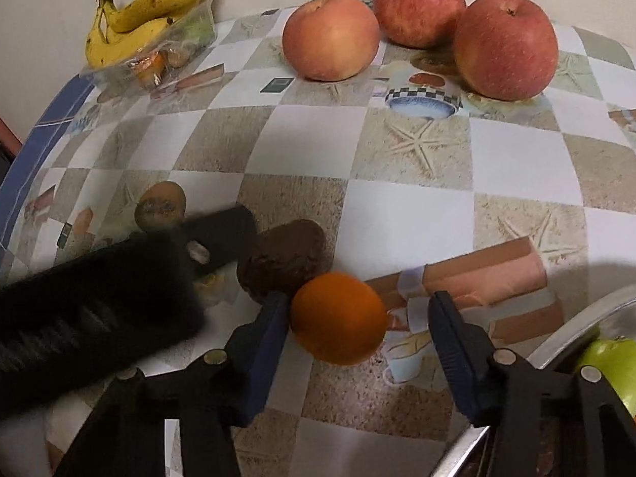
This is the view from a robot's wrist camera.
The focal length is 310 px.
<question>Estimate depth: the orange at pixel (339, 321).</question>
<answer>The depth is 10.7 centimetres.</answer>
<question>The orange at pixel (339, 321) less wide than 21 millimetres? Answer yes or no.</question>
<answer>No.</answer>
